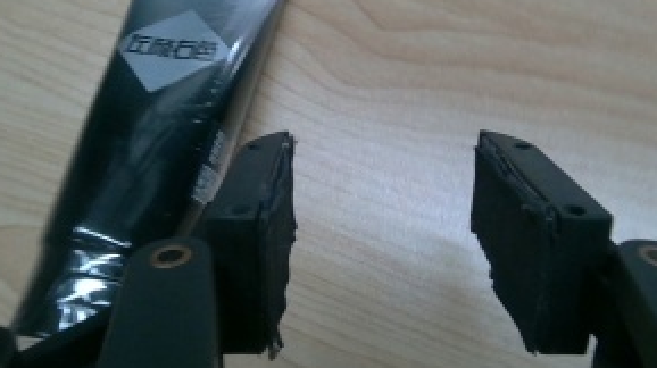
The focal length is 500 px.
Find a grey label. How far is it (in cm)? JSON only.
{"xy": [178, 46], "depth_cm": 16.0}
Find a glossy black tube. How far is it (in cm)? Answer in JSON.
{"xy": [167, 114], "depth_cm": 14.6}
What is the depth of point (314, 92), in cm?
17.1
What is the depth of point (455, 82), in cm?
16.6
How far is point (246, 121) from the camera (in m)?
0.170
